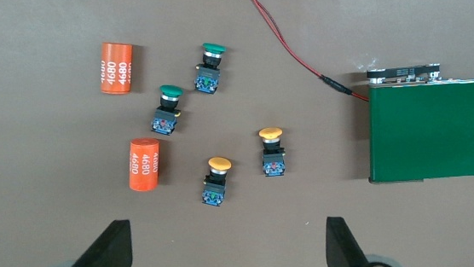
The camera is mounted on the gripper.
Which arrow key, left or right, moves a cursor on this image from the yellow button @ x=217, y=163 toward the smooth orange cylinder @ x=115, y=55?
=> Left.
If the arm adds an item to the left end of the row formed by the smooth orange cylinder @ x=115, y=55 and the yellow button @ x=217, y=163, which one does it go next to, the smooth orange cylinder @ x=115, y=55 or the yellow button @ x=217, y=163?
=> The smooth orange cylinder.
